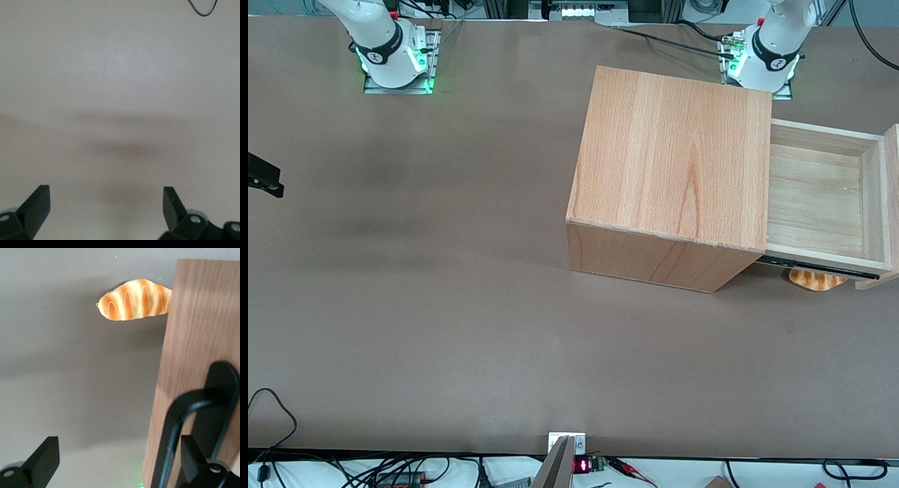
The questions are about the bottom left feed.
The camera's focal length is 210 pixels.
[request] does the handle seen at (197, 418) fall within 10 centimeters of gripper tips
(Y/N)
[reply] Y
